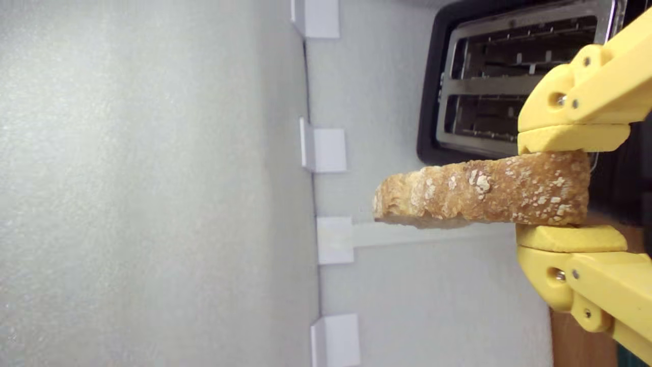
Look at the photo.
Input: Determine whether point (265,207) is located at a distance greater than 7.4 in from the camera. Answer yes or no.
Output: Yes
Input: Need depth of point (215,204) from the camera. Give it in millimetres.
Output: Roughly 420 mm
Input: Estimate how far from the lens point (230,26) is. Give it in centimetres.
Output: Roughly 47.7 cm
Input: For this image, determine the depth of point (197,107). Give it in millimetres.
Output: Roughly 424 mm
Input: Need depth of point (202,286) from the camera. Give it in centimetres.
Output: Roughly 39.5 cm
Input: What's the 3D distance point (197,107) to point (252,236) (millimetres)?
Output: Roughly 160 mm
